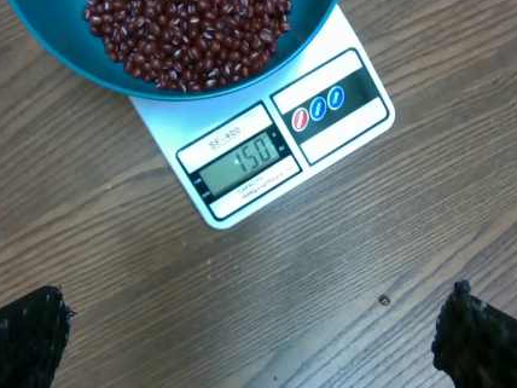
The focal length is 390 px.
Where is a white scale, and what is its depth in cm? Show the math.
Pixel: (251, 140)
Opposite edges: (171, 167), (364, 52)
Size in pixels = sqrt((364 - 171)^2 + (167 - 52)^2) = 225 px
Actual size: about 15.2 cm
Depth = focal length * actual size / size in pixels = 390 * 15.2 / 225 = 26.3 cm
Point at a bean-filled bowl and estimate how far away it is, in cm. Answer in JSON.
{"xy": [176, 25], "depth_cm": 21.8}
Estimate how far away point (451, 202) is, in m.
0.29
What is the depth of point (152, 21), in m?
0.22
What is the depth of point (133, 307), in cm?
27.6
